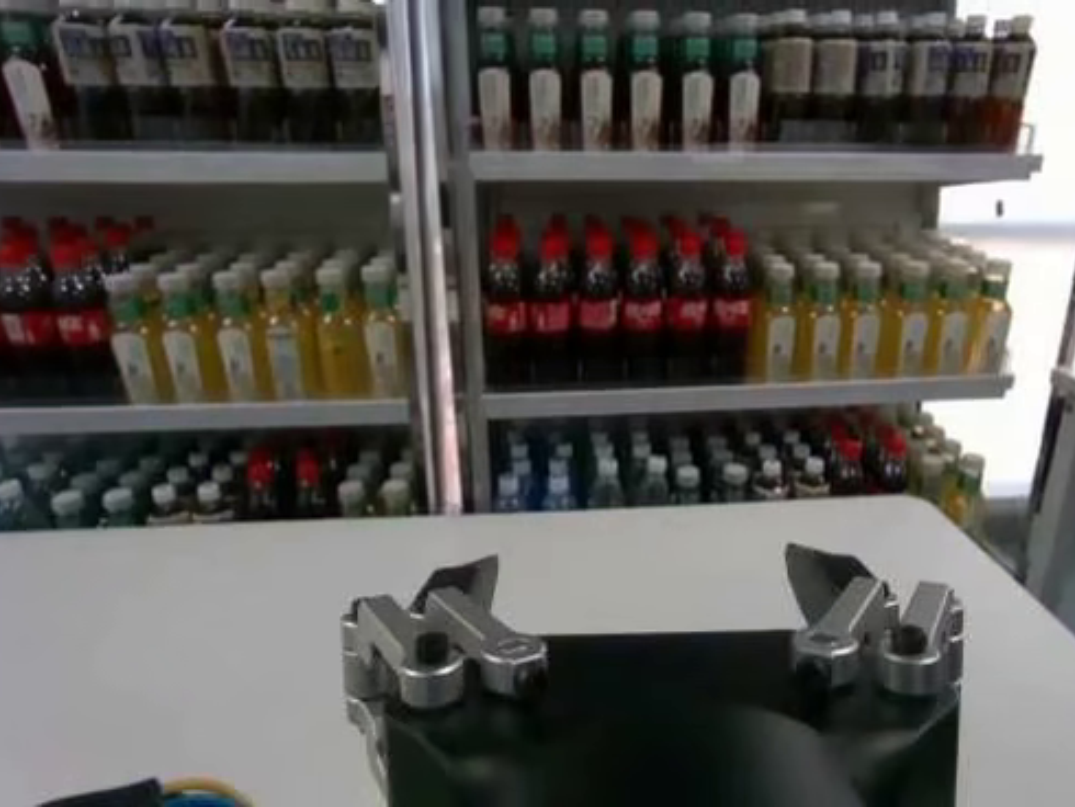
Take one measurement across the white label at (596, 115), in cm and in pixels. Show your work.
Real size ~ 10.9 cm
Endpoints: (596, 71), (596, 150)
Apparent size = 150 - 71 = 79 px
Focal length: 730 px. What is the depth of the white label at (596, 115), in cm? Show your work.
Depth = focal length * real size / apparent size = 730 * 10.9 / 79 = 100.7 cm
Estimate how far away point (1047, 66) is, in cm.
154.5
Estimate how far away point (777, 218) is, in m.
1.45
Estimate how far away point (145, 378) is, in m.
1.08
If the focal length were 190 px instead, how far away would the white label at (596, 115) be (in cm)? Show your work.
Depth = focal length * real size / apparent size = 190 * 10.9 / 79 = 26.2 cm
